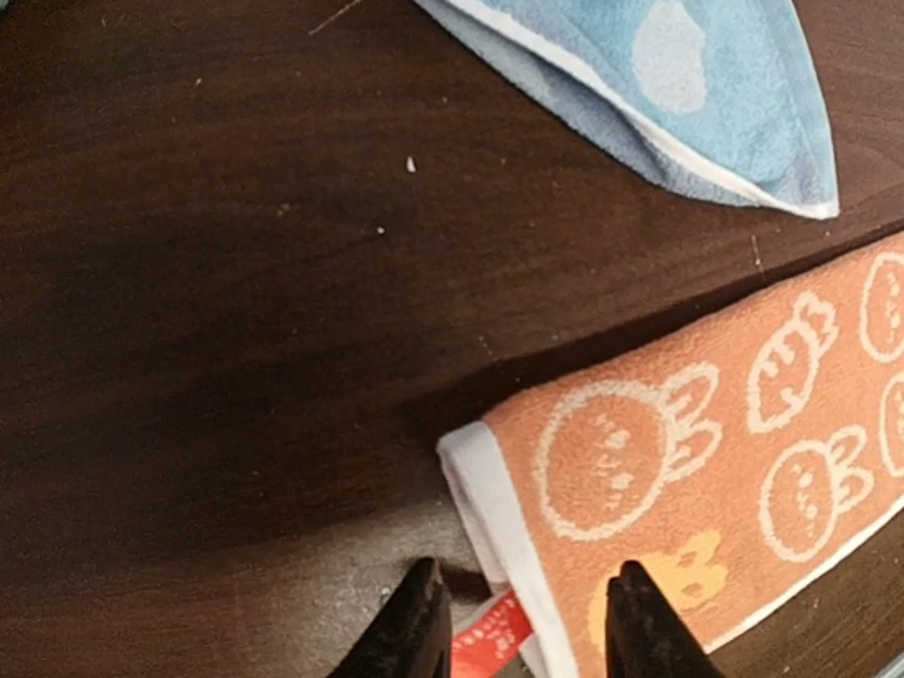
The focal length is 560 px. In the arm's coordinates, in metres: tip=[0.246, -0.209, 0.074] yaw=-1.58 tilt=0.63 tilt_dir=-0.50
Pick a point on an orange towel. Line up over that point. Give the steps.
Orange towel: at (729, 456)
Going straight down, the gripper lands at: (458, 508)
Gap right in the picture ≈ 0.093 m
Gap up in the picture ≈ 0.009 m
Picture right, in the arm's axes = (cos(yaw), sin(yaw)) = (cos(-1.58), sin(-1.58)) = (-0.009, -1.000)
Picture up, in the arm's axes = (-sin(yaw), cos(yaw)) = (1.000, -0.009)
Move = gap right × picture right + gap up × picture up = 0.093 × (-0.009, -1.000) + 0.009 × (1.000, -0.009) = (0.008, -0.093) m
Goal = tip + move = (0.246, -0.209) + (0.008, -0.093) = (0.254, -0.302) m
Distance to move = √(0.008² + (-0.093)²) = 0.093 m
Lined up to begin with (within 0.02 m)? 0.093 ≥ 0.02, so no
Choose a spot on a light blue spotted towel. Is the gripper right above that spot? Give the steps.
Light blue spotted towel: at (630, 5)
Going straight down, the gripper lands at: (458, 508)
Gap right in the picture ≈ 0.047 m
Gap up in the picture ≈ 0.153 m
Picture right, in the arm's axes = (cos(yaw), sin(yaw)) = (cos(-1.58), sin(-1.58)) = (-0.009, -1.000)
Picture up, in the arm's axes = (-sin(yaw), cos(yaw)) = (1.000, -0.009)
Move = gap right × picture right + gap up × picture up = 0.047 × (-0.009, -1.000) + 0.153 × (1.000, -0.009) = (0.153, -0.048) m
Goal = tip + move = (0.246, -0.209) + (0.153, -0.048) = (0.399, -0.257) m
Distance to move = √(0.153² + (-0.048)²) = 0.160 m
Lined up (within 0.02 m)? 0.160 ≥ 0.02, so no
